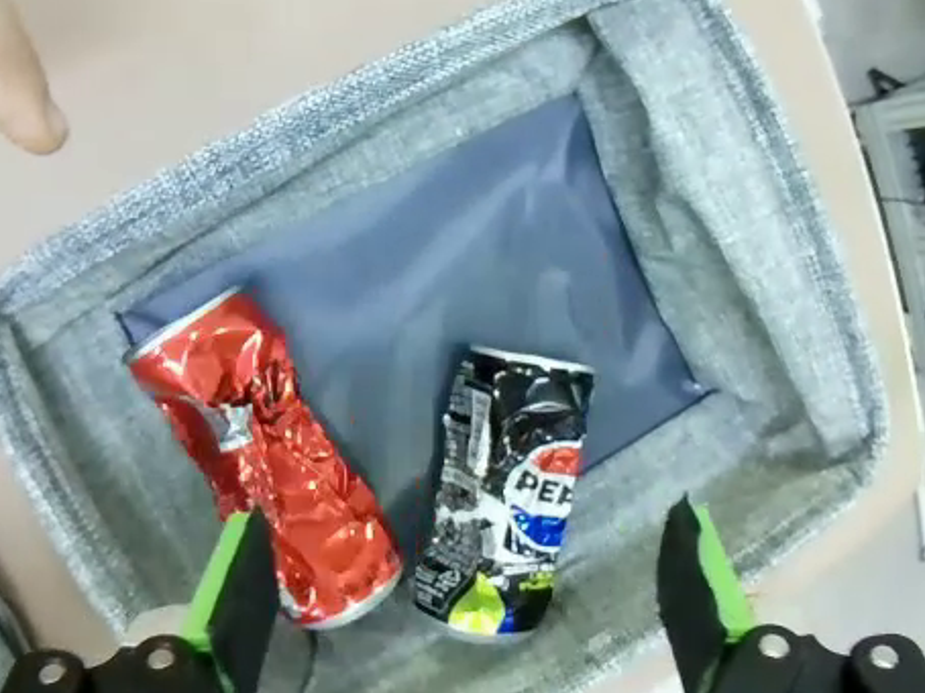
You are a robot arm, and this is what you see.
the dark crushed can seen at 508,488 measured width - 5.3 centimetres
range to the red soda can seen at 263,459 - 25.3 centimetres
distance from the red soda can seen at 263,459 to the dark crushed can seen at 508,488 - 9.0 centimetres
